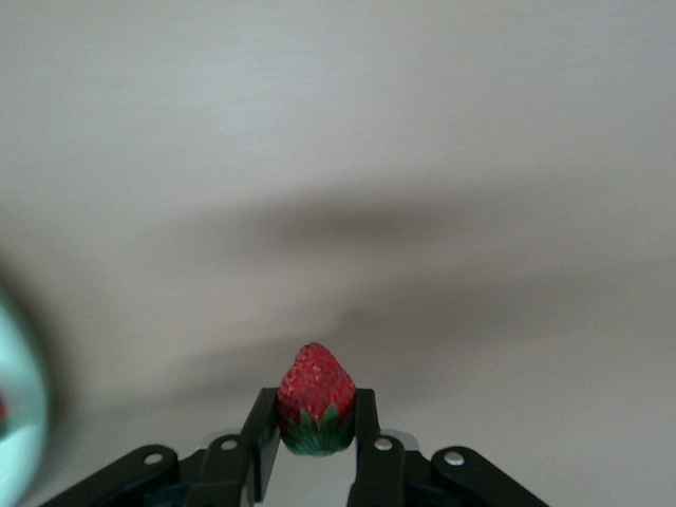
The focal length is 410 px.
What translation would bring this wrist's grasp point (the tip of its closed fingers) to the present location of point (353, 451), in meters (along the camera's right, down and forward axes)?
(0.017, 0.048, 0.068)

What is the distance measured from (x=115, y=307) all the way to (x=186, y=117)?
100 mm

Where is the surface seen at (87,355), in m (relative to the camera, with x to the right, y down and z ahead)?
(-0.130, 0.050, 0.207)

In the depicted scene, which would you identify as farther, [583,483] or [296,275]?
[583,483]

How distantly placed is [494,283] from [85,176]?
20.7 cm

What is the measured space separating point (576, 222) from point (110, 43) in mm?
236

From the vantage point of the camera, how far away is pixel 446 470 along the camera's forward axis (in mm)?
105

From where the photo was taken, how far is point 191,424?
8.71 inches

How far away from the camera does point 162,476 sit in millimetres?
104

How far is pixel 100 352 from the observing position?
0.208m

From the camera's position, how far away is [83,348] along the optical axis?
206mm

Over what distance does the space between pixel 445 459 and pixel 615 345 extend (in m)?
0.175

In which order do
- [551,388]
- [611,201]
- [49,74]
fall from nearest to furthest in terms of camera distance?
[49,74] → [611,201] → [551,388]

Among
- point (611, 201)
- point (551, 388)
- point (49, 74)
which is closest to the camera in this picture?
point (49, 74)

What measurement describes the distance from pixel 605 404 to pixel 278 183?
22.5 centimetres

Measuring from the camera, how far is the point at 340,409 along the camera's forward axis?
0.142 meters

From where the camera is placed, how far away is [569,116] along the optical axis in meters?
0.197

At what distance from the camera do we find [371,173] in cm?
19.7

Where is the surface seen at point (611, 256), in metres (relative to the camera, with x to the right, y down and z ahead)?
(0.143, -0.001, 0.216)

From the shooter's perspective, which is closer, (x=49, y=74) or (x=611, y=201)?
(x=49, y=74)

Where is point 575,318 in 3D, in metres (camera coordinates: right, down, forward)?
(0.128, 0.033, 0.223)

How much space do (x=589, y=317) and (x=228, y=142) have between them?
21.0 centimetres

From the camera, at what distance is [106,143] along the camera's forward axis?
18.5 cm

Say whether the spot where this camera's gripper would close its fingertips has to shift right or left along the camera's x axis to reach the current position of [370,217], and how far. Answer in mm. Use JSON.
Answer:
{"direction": "right", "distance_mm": 25}

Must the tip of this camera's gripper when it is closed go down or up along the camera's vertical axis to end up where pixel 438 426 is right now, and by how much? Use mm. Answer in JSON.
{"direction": "down", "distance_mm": 34}

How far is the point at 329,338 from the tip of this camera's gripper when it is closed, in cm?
5.5
